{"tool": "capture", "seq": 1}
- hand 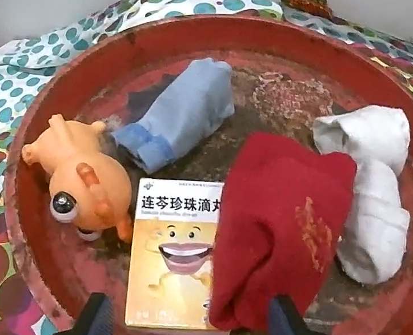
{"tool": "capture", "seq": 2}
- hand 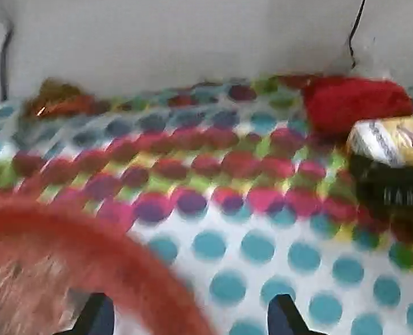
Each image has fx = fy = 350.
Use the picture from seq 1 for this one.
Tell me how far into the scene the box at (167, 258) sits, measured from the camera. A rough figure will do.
approx. 17 centimeters

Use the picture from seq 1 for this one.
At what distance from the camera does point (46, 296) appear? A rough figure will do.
approx. 14 centimeters

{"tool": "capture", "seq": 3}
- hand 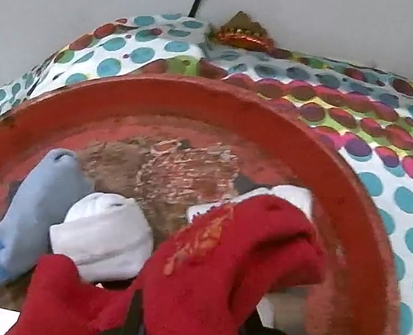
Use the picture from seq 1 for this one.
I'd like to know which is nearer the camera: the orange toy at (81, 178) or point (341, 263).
the orange toy at (81, 178)

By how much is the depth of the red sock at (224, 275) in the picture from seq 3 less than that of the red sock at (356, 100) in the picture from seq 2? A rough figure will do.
18 centimeters

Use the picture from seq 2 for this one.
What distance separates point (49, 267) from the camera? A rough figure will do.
approx. 23 centimeters

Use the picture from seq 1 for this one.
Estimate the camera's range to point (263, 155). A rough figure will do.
approx. 18 centimeters

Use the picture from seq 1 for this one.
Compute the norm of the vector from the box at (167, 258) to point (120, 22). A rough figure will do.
approx. 33 centimeters

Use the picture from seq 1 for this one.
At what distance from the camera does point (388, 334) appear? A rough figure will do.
approx. 17 centimeters

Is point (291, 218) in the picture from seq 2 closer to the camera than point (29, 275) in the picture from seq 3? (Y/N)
N

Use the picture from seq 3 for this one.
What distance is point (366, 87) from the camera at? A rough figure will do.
approx. 34 centimeters

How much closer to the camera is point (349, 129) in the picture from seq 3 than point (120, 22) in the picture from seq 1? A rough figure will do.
10 centimeters

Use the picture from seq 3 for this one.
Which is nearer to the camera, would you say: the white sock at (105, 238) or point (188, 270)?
point (188, 270)

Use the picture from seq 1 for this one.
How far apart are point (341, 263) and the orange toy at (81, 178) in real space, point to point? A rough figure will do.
approx. 16 centimeters

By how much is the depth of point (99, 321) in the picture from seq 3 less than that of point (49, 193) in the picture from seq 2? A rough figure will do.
17 centimeters

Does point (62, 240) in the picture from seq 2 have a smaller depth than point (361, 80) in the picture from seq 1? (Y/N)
Y

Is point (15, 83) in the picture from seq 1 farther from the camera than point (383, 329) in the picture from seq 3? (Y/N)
Y

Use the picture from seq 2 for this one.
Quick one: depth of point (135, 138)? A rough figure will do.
approx. 31 centimeters

